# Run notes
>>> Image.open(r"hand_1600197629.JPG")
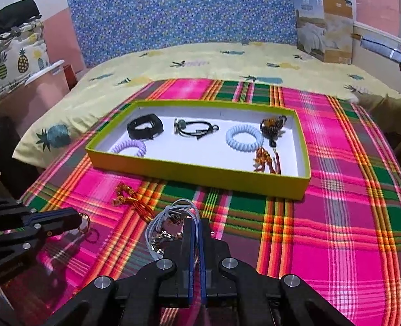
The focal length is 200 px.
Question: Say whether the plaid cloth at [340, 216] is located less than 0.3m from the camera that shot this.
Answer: Yes

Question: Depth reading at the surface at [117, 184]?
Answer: Roughly 0.233m

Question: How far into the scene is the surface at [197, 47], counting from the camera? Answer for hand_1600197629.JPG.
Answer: Roughly 1.229m

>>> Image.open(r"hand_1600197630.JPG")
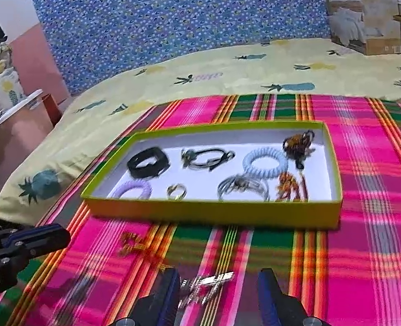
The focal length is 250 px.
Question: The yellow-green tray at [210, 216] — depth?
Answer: Roughly 0.231m

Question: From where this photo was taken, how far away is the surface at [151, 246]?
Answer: Roughly 0.233m

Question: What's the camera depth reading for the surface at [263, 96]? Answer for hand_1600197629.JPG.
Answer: Roughly 0.394m

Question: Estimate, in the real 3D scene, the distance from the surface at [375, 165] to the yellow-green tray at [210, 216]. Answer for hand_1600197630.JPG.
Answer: Roughly 0.209m

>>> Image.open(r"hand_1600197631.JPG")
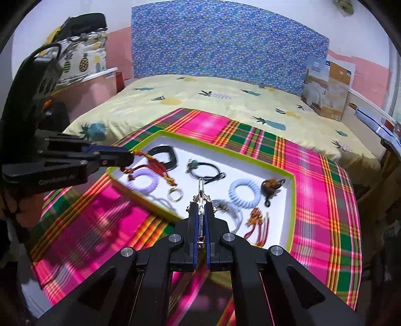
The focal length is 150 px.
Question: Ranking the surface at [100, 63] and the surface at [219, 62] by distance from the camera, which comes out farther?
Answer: The surface at [219, 62]

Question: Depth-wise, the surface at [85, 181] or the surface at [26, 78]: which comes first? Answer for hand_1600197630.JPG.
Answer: The surface at [85, 181]

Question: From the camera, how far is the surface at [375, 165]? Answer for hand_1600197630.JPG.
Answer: Roughly 0.255m

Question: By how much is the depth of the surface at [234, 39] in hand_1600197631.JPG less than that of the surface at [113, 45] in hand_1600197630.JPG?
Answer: 0.404m

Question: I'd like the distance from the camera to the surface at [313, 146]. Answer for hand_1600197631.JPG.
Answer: Roughly 0.536m

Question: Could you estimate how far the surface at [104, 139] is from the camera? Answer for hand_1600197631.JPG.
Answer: Roughly 0.566m

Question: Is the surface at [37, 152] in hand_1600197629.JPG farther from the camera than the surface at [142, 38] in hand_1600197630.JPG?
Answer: No

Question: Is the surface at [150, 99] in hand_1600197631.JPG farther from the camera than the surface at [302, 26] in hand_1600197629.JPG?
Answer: No

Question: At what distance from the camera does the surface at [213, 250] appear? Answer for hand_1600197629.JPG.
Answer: Roughly 0.086m

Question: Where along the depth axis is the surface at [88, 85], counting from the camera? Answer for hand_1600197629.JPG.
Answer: Roughly 0.885m

